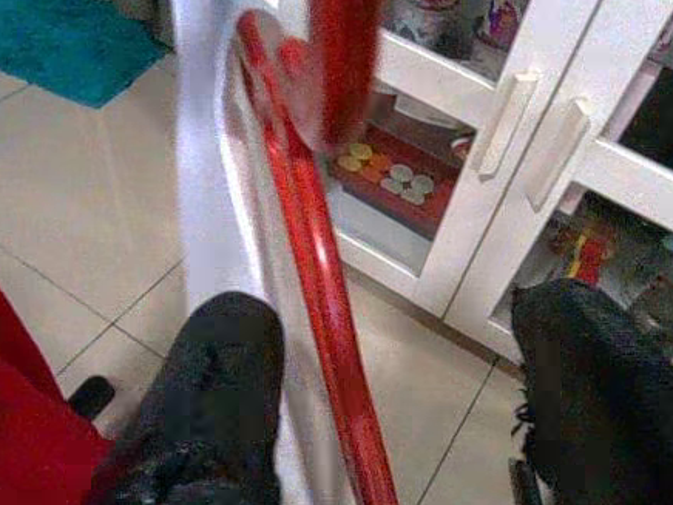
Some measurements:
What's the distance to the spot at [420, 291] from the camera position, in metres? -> Approximately 1.011 m.
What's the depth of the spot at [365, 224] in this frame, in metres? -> That's 1.058 m.
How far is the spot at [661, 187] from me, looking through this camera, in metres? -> Approximately 0.671 m.
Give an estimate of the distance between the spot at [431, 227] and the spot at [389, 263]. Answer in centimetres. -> Straight line: 9.1 cm.
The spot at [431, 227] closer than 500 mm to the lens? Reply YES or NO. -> NO.
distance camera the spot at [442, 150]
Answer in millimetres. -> 876 mm from the camera.
